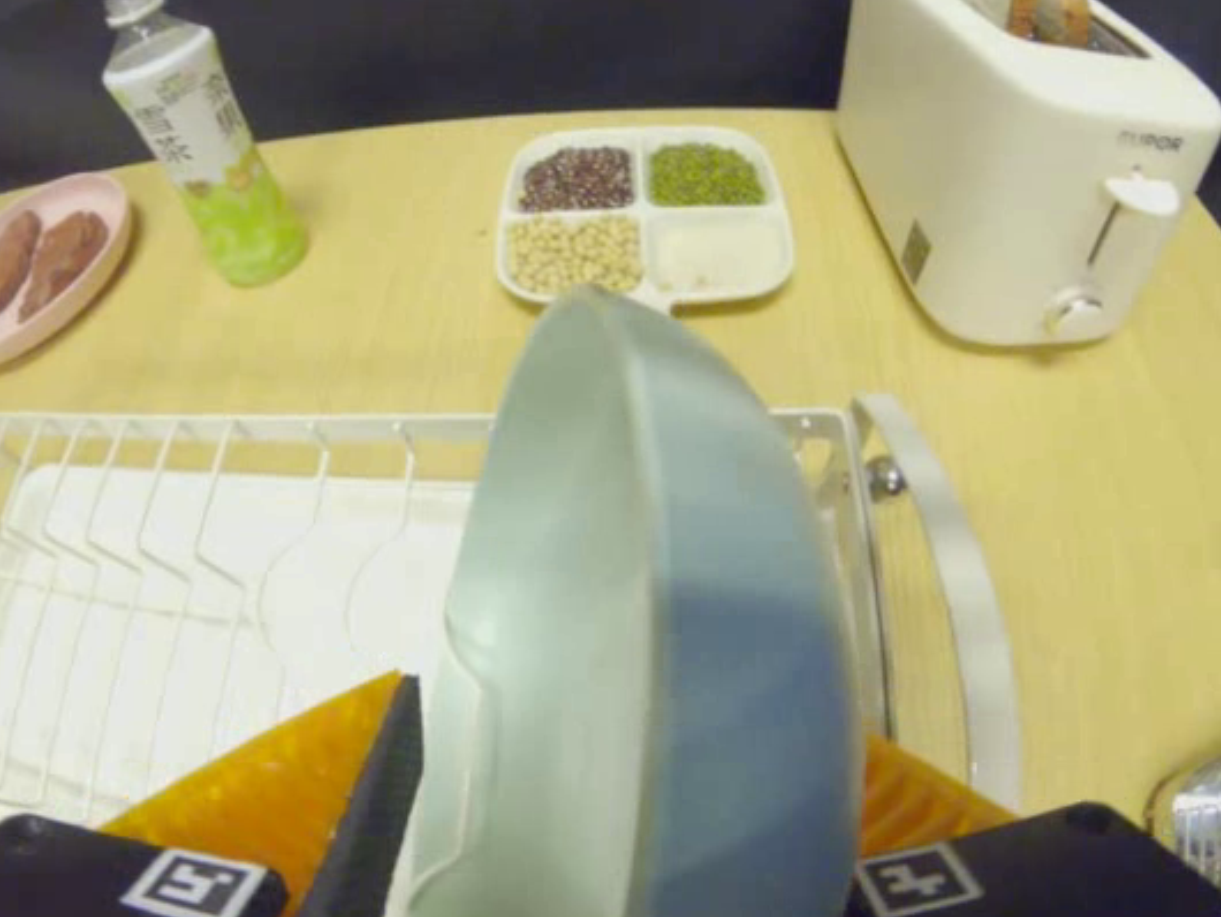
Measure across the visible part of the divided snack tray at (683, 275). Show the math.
True span ≈ 17.8 cm
Edge pixels: (498, 217), (789, 217)
Span in the image = 789 - 498 = 291 px
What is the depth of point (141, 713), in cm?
25.4
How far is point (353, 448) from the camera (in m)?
0.340
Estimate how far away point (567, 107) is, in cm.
58.4
